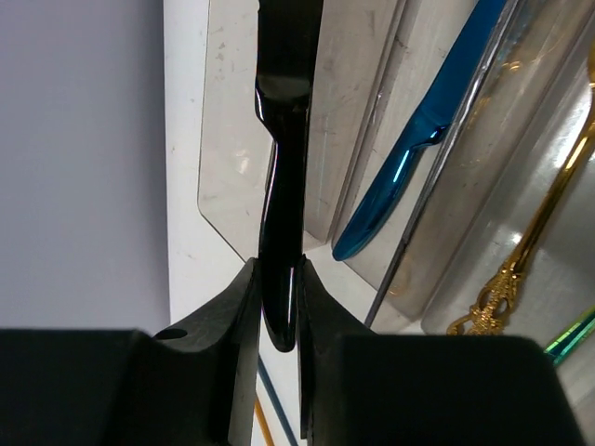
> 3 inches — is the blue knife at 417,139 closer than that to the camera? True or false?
false
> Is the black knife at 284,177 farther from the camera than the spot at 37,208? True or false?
false
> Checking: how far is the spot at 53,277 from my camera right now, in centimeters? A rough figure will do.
around 45 centimeters
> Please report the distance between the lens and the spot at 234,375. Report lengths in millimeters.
around 70 millimeters
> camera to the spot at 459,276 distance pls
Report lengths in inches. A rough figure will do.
around 7 inches
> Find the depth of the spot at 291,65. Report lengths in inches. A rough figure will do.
around 4 inches
